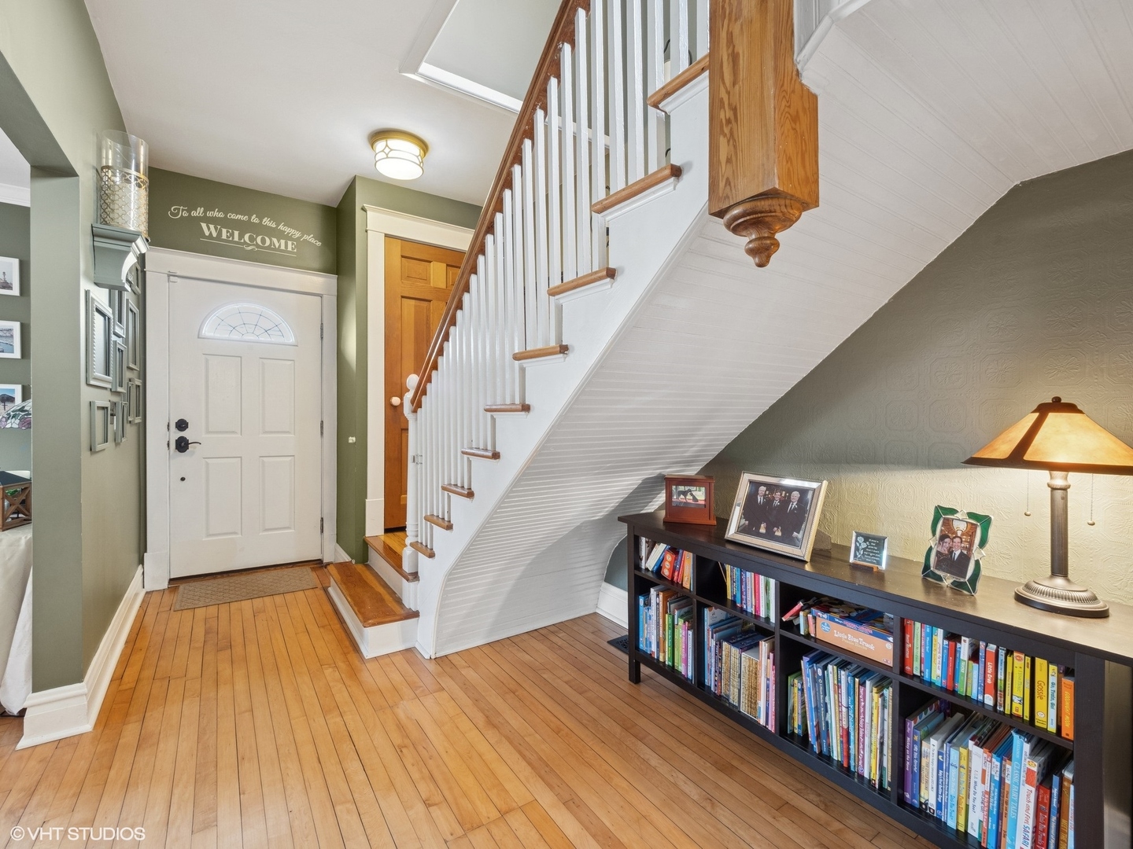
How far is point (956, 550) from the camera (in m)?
1.169
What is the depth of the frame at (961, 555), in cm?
118.2
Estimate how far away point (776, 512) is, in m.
1.521
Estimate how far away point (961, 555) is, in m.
1.169
